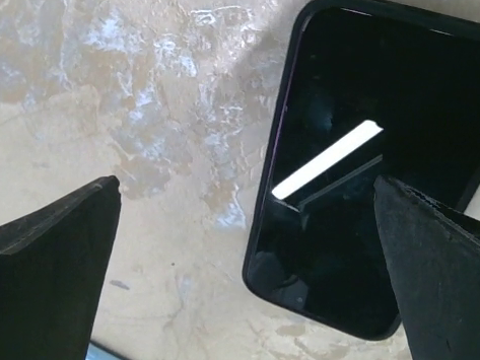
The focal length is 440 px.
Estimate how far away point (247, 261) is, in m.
0.207
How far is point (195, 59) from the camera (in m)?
0.180
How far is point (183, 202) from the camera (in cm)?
22.2
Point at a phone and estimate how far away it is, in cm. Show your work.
Location: (407, 82)
Edges: (269, 143), (472, 193)
Apparent size = √((472 − 269)² + (193 − 143)²) = 209 px
Actual size ≈ 7.4 cm
Distance = focal length × actual size ÷ apparent size = 440 × 7.4 ÷ 209 = 15.6 cm
